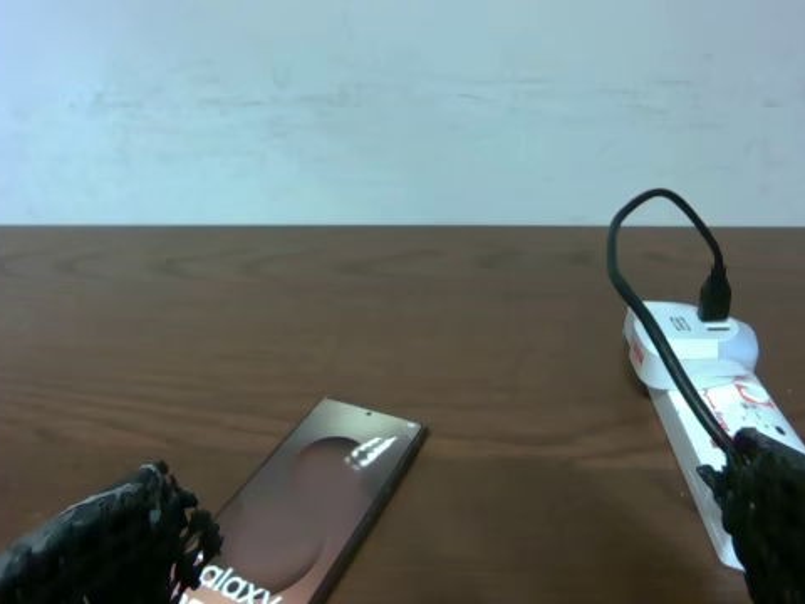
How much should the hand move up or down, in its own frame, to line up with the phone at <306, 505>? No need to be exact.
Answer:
15 centimetres down
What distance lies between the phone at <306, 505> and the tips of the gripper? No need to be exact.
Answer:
21 centimetres
